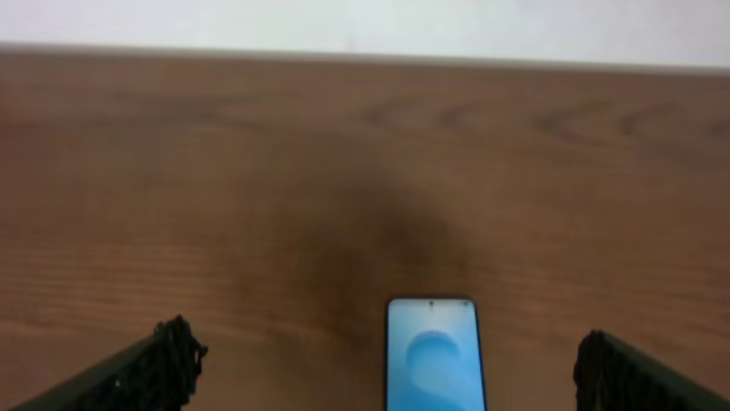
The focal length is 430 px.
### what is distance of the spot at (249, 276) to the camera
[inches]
I'd estimate 14.8 in.

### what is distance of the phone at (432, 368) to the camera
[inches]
I'd estimate 12.8 in.

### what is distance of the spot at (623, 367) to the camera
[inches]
I'd estimate 3.2 in.

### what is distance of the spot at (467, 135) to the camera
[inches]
I'd estimate 17.9 in.

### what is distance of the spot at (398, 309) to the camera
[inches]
I'd estimate 13.8 in.

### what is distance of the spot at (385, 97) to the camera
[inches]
I'd estimate 19.2 in.

